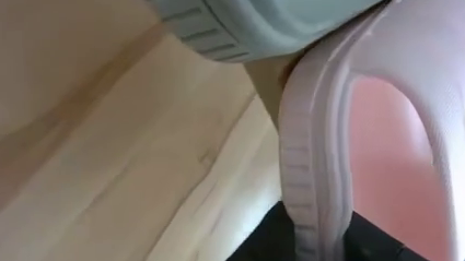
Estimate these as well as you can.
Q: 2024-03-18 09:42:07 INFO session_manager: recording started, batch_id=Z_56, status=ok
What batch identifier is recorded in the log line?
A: The batch identifier recorded in the log line is Z_56.
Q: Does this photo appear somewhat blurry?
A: Yes, it does.
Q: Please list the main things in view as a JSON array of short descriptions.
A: ["light wooden surface", "pale grey ridged object", "pink object with a pale ridged edge", "dark object at the bottom"]
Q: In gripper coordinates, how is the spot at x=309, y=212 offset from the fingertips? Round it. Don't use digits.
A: left: zero centimetres; up: one centimetre; back: two centimetres
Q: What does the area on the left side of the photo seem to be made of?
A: Wood.
